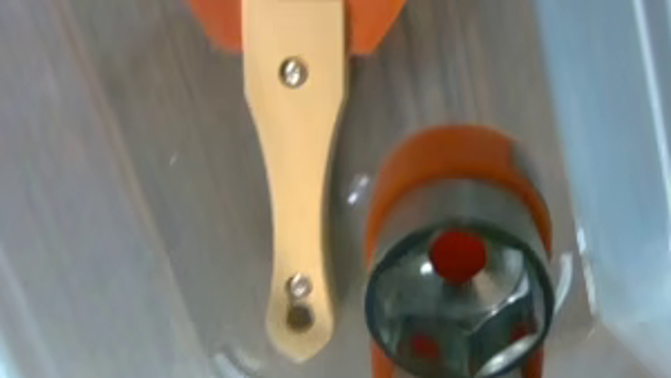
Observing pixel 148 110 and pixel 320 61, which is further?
pixel 148 110

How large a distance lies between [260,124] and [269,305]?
0.067 m

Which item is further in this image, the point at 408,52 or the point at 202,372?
the point at 202,372

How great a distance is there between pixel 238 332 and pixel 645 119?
18.2 centimetres

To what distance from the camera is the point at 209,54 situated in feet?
0.897

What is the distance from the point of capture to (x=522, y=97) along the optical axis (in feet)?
0.895

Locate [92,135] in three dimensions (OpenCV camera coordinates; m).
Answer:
(-0.086, -0.019, 0.280)

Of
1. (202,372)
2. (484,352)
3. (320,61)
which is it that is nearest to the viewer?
(484,352)

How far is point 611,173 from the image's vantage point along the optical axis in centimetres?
27.8

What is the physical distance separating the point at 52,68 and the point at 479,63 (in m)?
0.153

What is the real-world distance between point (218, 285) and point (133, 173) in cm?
5.2

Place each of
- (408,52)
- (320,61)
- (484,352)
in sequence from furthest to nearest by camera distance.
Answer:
(408,52), (320,61), (484,352)

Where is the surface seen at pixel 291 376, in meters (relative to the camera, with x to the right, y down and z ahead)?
(-0.017, 0.077, 0.298)

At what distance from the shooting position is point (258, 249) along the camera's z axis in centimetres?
28.8

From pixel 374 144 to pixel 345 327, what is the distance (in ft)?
0.246

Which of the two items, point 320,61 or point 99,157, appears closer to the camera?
point 320,61

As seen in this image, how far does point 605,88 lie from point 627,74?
0.034ft

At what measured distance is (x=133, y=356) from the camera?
0.977 feet

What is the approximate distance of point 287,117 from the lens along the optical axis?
0.256 meters

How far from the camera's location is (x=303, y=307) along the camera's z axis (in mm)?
273

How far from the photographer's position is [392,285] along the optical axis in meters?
0.065

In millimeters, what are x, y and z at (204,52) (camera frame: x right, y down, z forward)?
(-45, -49, 273)

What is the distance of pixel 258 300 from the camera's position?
0.292 metres
